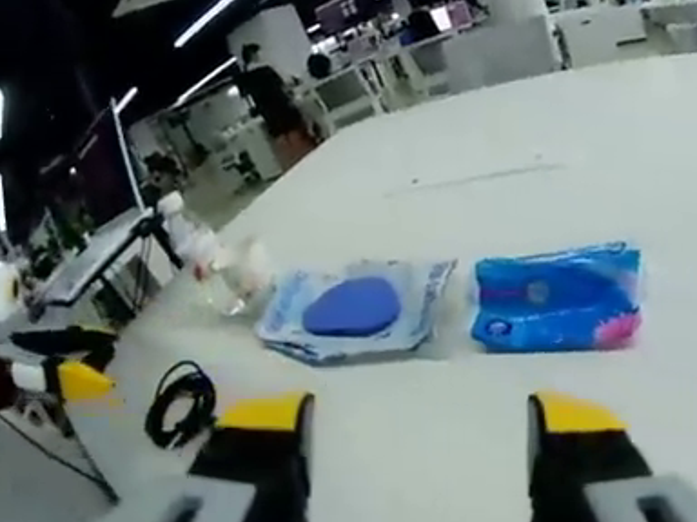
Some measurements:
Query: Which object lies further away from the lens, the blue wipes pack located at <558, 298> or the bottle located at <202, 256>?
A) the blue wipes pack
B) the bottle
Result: B) the bottle
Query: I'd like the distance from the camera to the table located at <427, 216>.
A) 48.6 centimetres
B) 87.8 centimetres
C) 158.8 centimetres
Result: A) 48.6 centimetres
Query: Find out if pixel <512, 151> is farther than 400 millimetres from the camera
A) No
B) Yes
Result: B) Yes
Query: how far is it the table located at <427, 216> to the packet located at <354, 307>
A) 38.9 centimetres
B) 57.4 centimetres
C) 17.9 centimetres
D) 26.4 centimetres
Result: C) 17.9 centimetres
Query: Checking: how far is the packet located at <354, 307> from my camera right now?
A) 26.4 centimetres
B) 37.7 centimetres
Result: B) 37.7 centimetres
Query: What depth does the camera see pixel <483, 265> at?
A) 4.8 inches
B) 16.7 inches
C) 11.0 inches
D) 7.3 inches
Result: C) 11.0 inches
